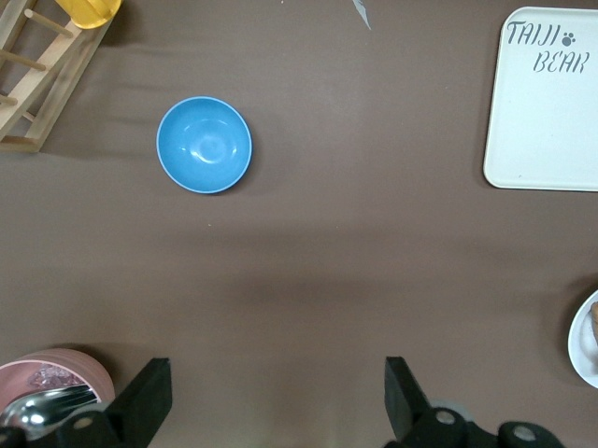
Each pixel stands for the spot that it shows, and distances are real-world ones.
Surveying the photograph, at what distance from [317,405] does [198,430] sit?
0.23 metres

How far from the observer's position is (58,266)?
0.60m

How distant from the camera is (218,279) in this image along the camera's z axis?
1.996ft

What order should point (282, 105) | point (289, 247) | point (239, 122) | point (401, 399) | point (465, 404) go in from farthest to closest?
point (465, 404) → point (289, 247) → point (282, 105) → point (239, 122) → point (401, 399)

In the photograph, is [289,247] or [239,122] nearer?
[239,122]

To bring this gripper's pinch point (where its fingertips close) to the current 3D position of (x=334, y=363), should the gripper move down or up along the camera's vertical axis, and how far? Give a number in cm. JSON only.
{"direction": "down", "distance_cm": 17.8}

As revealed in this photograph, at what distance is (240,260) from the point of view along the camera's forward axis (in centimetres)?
60.3

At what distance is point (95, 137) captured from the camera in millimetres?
560

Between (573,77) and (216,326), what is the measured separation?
695 millimetres

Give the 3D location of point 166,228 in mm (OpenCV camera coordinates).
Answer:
(-221, 0, 590)

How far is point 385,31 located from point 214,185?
0.34 meters

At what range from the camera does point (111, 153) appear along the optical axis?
56.6 cm

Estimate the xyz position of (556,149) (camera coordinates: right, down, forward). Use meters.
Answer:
(0.404, -0.125, 0.570)

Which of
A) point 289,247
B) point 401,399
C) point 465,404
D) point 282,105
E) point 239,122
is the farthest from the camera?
point 465,404

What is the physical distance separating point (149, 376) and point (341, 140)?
48.9cm

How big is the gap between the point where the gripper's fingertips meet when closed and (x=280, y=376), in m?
0.52

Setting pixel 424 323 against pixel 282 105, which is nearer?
pixel 282 105

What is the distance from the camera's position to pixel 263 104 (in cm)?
55.4

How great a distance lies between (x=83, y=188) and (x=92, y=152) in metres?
0.06

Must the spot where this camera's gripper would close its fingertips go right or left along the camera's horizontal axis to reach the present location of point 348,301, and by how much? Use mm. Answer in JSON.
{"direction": "right", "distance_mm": 89}

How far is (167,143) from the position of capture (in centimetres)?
52.8

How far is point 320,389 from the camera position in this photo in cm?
65.1

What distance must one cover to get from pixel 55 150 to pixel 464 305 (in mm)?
718

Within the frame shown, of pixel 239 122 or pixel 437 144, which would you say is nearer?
pixel 239 122

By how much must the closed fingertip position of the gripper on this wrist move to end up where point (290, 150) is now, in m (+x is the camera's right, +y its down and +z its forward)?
(-0.008, -0.184, 0.404)

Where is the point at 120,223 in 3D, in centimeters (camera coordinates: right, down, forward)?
(-29.7, -0.7, 58.8)

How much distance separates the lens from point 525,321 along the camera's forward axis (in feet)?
2.07
